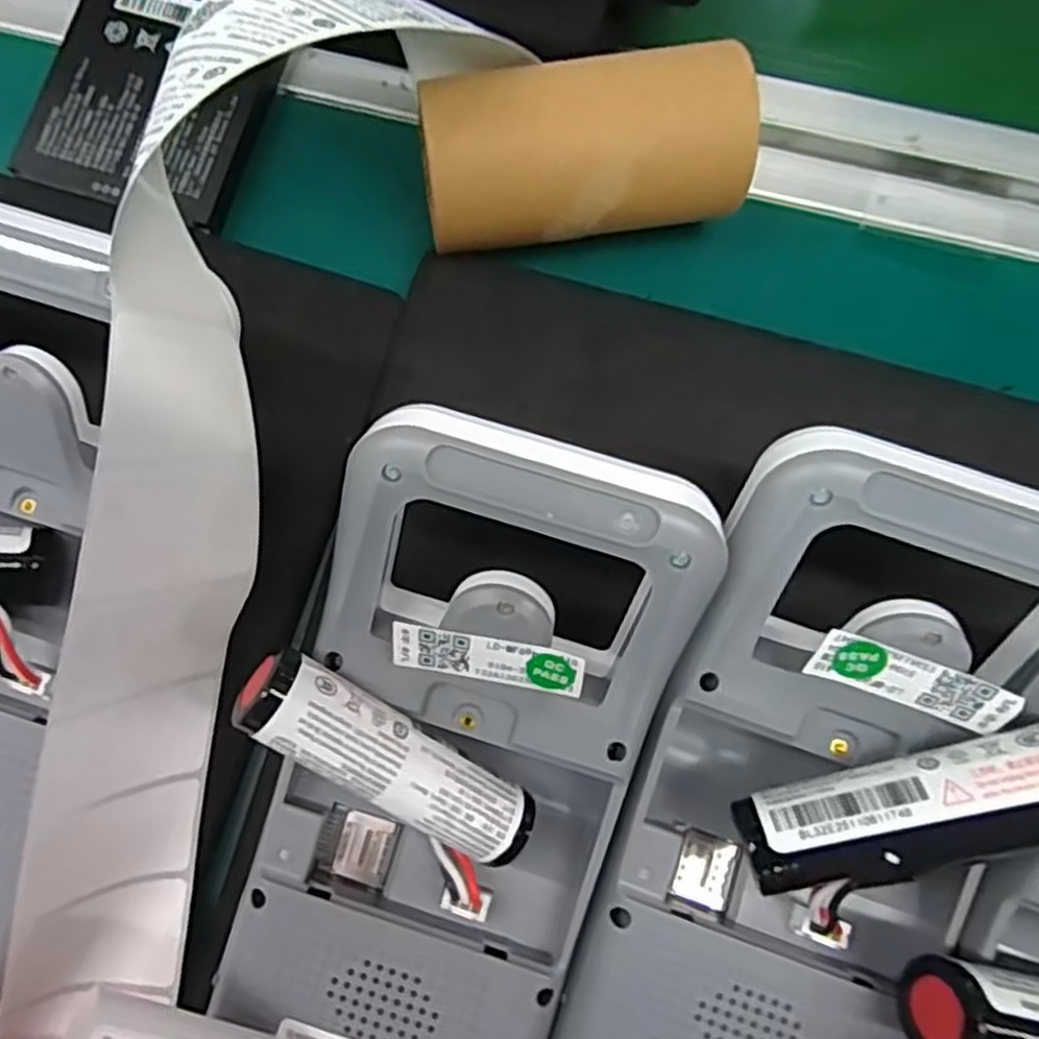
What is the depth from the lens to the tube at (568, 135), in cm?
20.6
